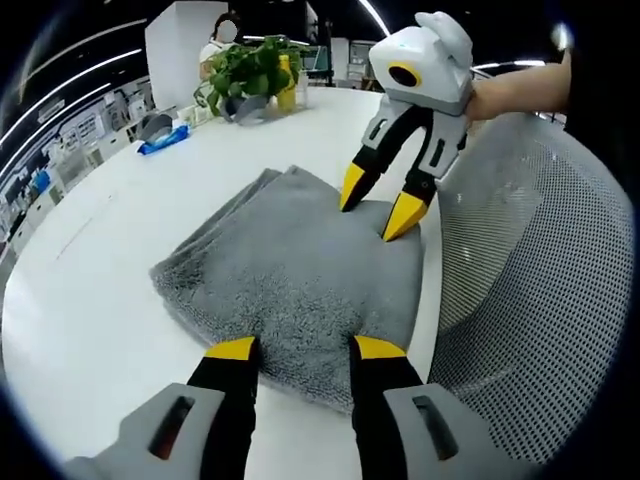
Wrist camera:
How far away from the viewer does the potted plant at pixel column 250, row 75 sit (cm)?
46.4 cm.
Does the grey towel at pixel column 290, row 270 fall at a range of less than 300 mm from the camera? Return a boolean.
True
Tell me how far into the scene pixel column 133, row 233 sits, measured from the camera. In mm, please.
210 mm.
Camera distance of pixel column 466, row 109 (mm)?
112 mm.
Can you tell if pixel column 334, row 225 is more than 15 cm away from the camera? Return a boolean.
True
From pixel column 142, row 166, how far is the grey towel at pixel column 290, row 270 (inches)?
21.0 in.
